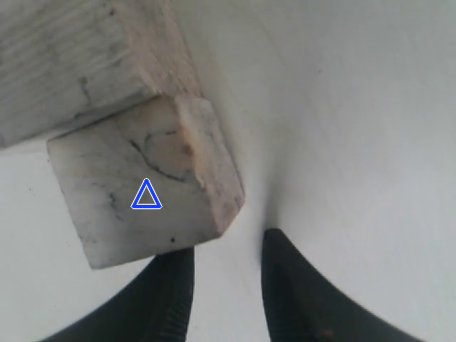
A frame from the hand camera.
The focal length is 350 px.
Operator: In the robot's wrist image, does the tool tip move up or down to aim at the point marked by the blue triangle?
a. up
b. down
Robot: a
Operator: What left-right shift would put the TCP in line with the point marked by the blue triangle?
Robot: 19 millimetres to the left
